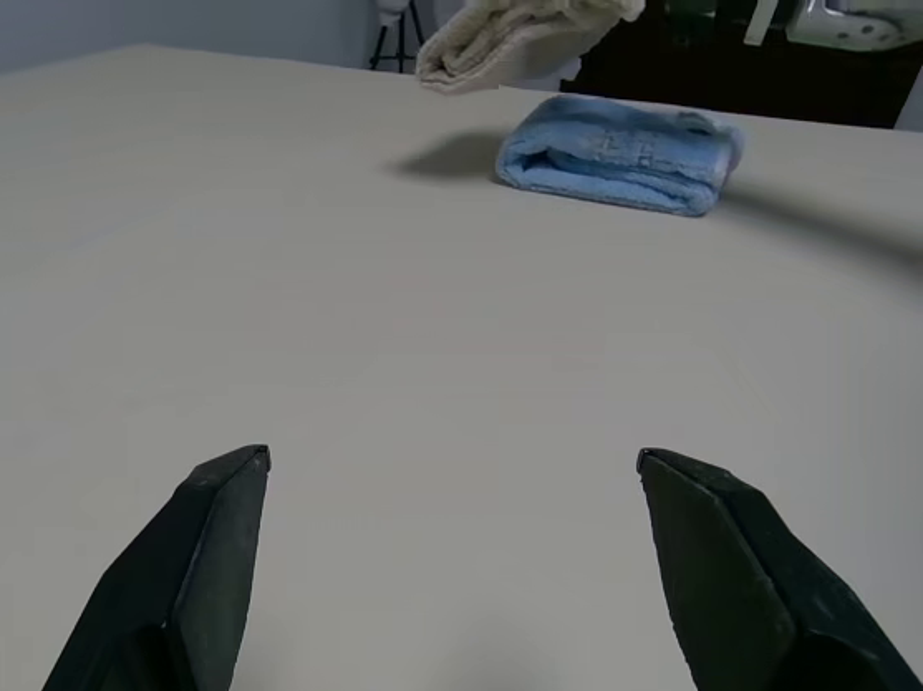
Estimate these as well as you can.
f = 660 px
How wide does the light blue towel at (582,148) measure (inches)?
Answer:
approx. 3.1 inches
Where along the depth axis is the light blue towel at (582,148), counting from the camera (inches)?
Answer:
approx. 20.4 inches
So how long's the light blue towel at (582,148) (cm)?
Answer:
approx. 17.6 centimeters
